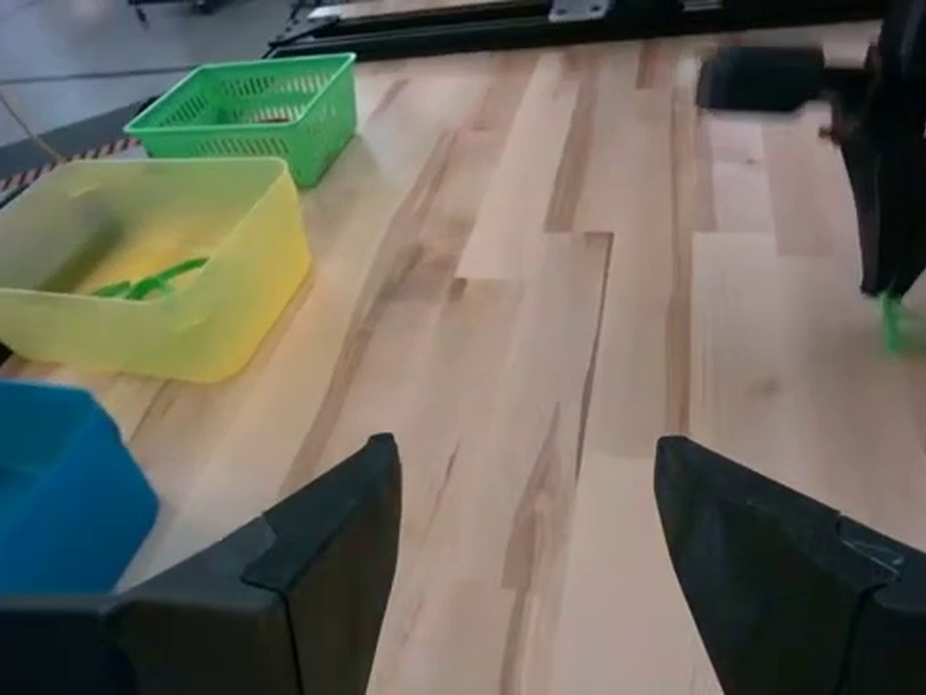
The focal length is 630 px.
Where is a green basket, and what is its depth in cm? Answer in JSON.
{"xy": [265, 107], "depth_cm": 53.1}
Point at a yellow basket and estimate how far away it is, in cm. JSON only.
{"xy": [114, 221], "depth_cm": 43.4}
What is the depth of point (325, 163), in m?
0.472
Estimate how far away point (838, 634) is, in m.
0.061
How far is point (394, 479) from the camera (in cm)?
9.6
